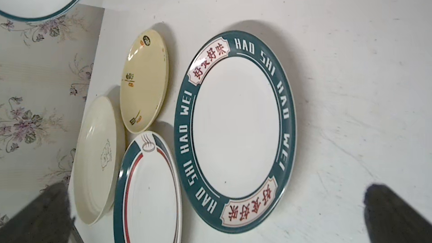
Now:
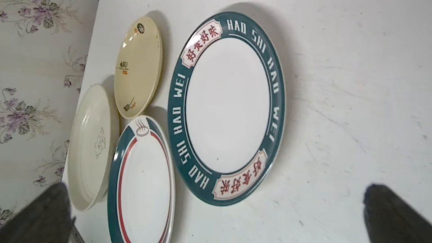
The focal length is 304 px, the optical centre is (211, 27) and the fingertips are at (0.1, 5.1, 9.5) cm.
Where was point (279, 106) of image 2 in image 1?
[289, 133]
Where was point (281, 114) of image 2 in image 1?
[292, 142]
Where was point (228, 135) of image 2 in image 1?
[236, 158]
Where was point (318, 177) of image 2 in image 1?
[330, 210]
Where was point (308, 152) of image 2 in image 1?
[320, 182]
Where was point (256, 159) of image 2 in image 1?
[265, 187]
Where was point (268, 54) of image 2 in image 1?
[278, 77]
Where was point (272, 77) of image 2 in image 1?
[281, 101]
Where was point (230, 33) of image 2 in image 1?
[238, 52]
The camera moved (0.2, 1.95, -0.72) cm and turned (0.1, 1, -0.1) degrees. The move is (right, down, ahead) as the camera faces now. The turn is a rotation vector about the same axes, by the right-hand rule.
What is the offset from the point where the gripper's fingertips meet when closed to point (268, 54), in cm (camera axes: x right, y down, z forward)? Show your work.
Match in image 1: (278, 77)
Lens distortion: small
Without the rotation = (278, 77) rotated by (-0.1, -1, 0.1) degrees = (272, 77)
Disparity in y = 77 - 54 = 23 px
Pixels from centre = 77 - 27 = 50 px
Depth = (focal length × move down - pixels from centre × move ahead) / disparity = (304 × 1.95 - 50 × (-0.72)) / 23 = (592.8 - (-36)) / 23 = 628.8 / 23 = 27.3 cm
Right of the camera = (x - centre x) × depth / focal length = (268 - 211) × 27.3 / 304 = 5.1 cm
Down from the camera = (y - centre y) × depth / focal length = (54 - 27) × 27.3 / 304 = 2.4 cm
Offset = (right, down, depth) - fingertips = (5.1, 2.4, 27.3) - (0.1, 5.1, 9.5) = (5.0, -2.7, 17.8) cm
Between the fingers? no
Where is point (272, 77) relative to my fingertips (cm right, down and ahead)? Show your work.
Match in image 1: (281, 101)
Lens distortion: small
Without the rotation = (281, 101) rotated by (-0.1, -1, 0.1) degrees = (275, 101)
Disparity in y = 101 - 77 = 24 px
Pixels from centre = 101 - 27 = 74 px
Depth = (focal length × move down - pixels from centre × move ahead) / disparity = (304 × 1.95 - 74 × (-0.72)) / 24 = (592.8 - (-53.28)) / 24 = 646.08 / 24 = 26.9 cm
Right of the camera ≈ 5.4 cm
Down from the camera ≈ 4.1 cm
Offset = (right, down, depth) - fingertips = (5.4, 4.1, 26.9) - (0.1, 5.1, 9.5) = (5.3, -1.0, 17.4) cm
Between the fingers? no
